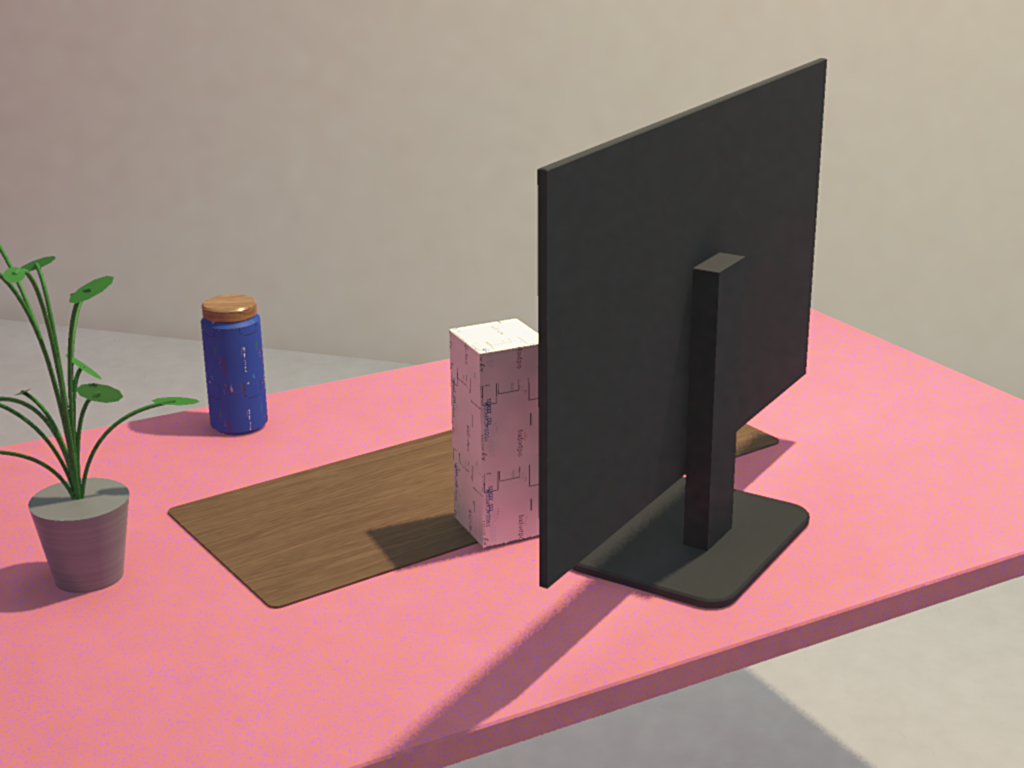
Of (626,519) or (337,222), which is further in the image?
(337,222)

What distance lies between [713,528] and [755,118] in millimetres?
378

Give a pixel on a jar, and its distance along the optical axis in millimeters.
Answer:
(234, 364), 1623 millimeters

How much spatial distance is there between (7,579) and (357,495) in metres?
0.35

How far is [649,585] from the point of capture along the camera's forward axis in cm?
131.7

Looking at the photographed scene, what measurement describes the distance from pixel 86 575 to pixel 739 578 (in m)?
0.58

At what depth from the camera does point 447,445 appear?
1.62 meters

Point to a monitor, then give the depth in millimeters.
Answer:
(674, 338), 1283 millimeters

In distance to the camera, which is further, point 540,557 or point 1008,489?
point 1008,489

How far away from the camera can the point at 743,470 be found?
155.9 centimetres

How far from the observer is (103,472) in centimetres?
157.1

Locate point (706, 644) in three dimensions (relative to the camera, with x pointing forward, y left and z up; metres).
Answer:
(1.240, -0.163, -0.218)

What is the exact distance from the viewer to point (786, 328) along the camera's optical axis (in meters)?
1.52

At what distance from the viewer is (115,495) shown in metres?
1.34

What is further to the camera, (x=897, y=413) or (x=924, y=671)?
(x=924, y=671)

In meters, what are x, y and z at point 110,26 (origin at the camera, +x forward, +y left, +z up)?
(4.072, 1.105, 0.984)

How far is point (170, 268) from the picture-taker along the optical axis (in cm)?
429.1

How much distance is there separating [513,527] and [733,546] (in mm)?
207

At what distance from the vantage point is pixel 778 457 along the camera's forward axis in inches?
62.54
